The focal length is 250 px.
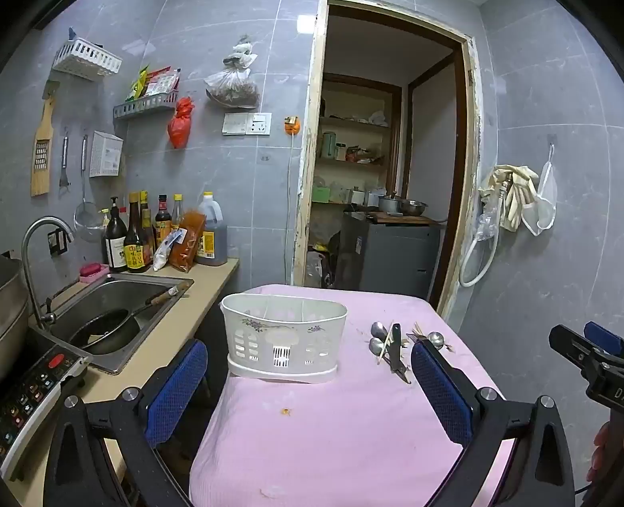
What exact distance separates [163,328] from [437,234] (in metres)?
1.44

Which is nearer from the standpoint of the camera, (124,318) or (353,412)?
(353,412)

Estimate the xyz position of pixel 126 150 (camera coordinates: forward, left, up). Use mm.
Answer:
(745, 767, 451)

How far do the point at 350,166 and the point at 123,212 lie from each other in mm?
1901

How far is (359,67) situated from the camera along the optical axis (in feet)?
5.72

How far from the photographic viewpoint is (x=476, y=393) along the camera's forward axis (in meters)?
0.06

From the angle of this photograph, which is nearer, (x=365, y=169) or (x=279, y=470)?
(x=279, y=470)

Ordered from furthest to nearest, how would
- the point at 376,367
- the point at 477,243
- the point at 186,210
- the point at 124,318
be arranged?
the point at 477,243, the point at 186,210, the point at 124,318, the point at 376,367

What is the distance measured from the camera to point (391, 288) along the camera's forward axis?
1.41 m

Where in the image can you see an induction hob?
(29,397)

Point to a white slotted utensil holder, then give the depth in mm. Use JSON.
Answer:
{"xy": [285, 336], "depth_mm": 332}

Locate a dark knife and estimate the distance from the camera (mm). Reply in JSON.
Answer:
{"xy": [395, 345], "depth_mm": 474}

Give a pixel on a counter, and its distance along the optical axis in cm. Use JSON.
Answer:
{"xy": [173, 336], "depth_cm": 41.7}

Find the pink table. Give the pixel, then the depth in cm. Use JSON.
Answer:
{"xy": [333, 433], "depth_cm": 26.7}

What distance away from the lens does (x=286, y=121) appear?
0.76 m

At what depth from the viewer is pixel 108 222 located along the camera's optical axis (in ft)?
2.14

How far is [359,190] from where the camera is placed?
221.4 cm

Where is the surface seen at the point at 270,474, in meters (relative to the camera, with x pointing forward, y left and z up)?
(0.196, 0.048, -0.253)

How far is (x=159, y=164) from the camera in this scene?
78.5 centimetres

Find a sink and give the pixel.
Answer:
(93, 301)

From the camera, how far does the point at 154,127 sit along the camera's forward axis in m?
0.74

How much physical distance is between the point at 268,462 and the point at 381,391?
217 mm

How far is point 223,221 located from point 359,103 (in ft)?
6.28
